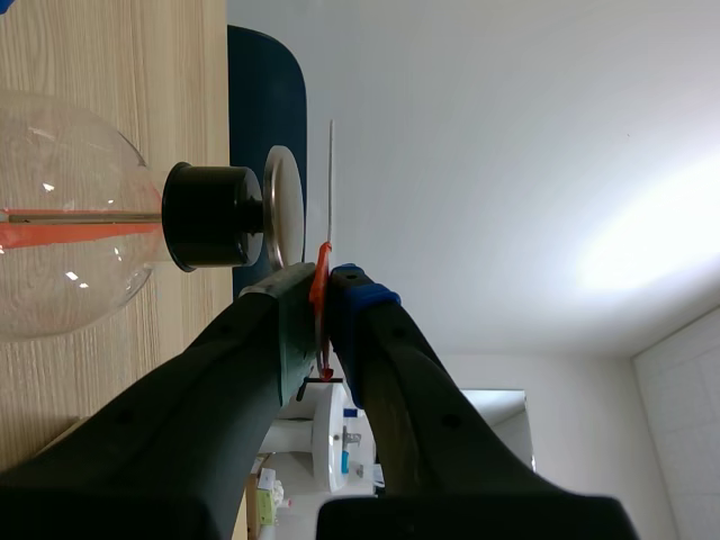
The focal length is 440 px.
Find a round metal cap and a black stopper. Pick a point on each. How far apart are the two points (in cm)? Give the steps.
Round metal cap: pixel (284, 216), depth ≈ 15.5 cm
Black stopper: pixel (210, 203), depth ≈ 14.7 cm
Offset across the image ≈ 2.3 cm
Depth offset = 15.5 - 14.7 = 0.8 cm
Distance = √(offset across the image² + depth offset²) = √(2.3² + 0.8²) = 2.4 cm
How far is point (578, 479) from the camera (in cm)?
232.4
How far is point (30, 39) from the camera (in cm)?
23.3
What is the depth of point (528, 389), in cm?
255.7
